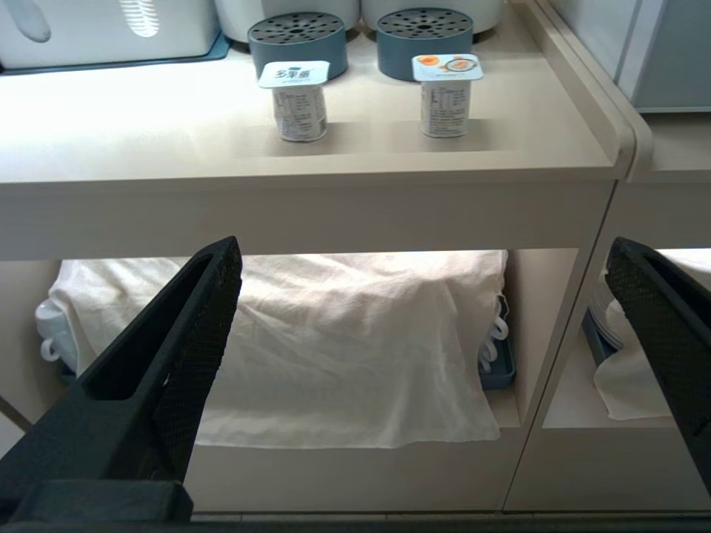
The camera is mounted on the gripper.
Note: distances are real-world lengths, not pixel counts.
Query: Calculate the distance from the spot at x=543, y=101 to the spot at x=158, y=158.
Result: Approximately 0.407 m.
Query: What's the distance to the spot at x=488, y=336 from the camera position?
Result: Approximately 0.778 m.
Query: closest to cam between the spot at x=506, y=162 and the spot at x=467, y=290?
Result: The spot at x=506, y=162.
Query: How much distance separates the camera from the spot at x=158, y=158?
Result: Approximately 0.485 m.
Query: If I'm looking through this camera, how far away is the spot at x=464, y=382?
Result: Approximately 0.761 m.
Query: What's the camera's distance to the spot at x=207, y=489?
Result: Approximately 0.988 m.
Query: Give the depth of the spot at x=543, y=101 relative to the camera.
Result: Approximately 0.518 m.
